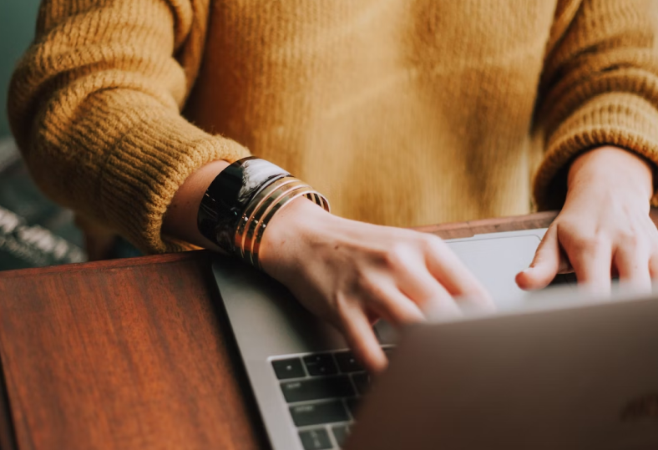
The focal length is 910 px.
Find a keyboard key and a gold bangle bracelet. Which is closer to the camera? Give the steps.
Keyboard key: at (317, 389), depth ≈ 48.1 cm
Gold bangle bracelet: at (266, 213), depth ≈ 55.7 cm
Comparison: 48.1 < 55.7
Answer: keyboard key
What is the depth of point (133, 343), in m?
0.50
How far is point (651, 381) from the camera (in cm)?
42.0
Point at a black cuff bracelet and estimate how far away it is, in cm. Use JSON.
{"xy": [234, 198], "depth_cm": 56.3}
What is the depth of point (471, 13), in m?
0.79
